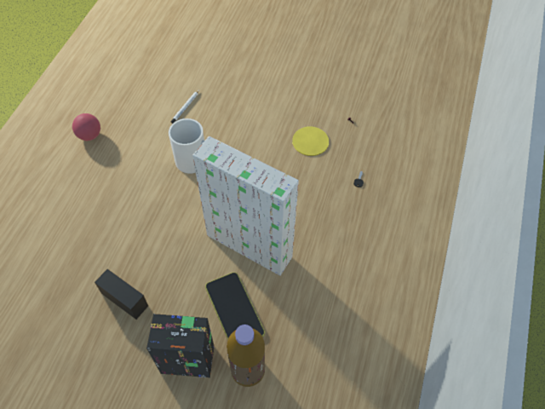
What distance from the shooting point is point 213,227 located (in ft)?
3.983

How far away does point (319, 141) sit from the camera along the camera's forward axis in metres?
1.409

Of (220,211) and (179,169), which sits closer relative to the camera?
(220,211)

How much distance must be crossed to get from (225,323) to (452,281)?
17.84 inches

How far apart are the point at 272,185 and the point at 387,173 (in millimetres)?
469

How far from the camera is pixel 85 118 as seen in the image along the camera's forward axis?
1.361 m

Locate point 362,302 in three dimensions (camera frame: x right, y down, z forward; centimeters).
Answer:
(18.7, 20.3, 118.8)

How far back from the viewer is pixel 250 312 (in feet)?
3.822

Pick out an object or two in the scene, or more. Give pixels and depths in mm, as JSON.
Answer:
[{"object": "box", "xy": [181, 345], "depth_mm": 977}, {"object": "mug", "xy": [186, 135], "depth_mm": 1355}]

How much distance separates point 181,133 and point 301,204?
1.078 feet

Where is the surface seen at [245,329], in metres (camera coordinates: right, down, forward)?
(-0.044, 0.206, 0.942)

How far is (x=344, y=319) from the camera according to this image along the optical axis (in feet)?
3.827

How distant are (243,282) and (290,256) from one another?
0.114 meters

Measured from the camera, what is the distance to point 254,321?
3.787 ft

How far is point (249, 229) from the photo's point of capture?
1.125 m

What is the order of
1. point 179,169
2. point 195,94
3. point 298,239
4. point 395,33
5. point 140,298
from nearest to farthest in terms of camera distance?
point 140,298 → point 298,239 → point 179,169 → point 195,94 → point 395,33

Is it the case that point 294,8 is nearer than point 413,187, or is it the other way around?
point 413,187

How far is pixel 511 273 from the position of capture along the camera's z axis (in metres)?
0.710
